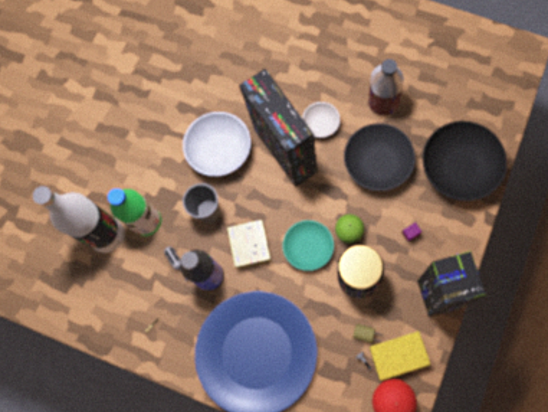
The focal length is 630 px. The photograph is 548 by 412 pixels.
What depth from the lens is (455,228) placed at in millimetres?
1282

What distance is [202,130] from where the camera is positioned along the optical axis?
1.37 m

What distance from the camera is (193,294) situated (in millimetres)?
1303

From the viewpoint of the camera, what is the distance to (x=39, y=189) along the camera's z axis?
1070mm

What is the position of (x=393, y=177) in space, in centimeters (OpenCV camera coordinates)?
(25.3, -5.9, 131.3)

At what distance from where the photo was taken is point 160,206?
4.462 ft

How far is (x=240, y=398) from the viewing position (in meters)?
1.23

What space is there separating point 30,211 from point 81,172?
0.13 meters

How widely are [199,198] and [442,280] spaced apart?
54.0cm

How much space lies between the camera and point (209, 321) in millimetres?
1268

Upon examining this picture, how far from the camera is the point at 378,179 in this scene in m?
1.32

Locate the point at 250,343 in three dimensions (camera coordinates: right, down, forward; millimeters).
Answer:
(-44, 274, 1261)

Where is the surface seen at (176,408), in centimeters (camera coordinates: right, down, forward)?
(-27.8, 58.2, 183.9)

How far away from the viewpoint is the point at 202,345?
1258 mm
